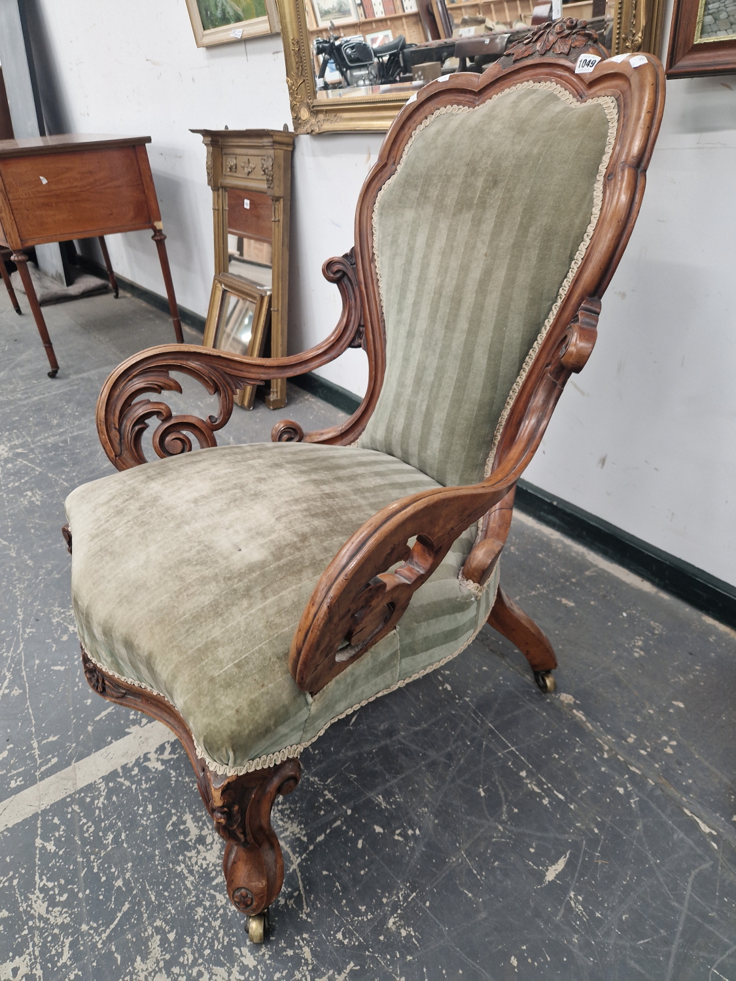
Q1. Determine whether the upholstered seat cushion near (245, 588) is narrower than 0.4 m. Yes or no?
A1. no

Q2. How far does the camera sit from the upholstered seat cushion near (245, 588)?
A2. Roughly 1.083 m from the viewpoint.

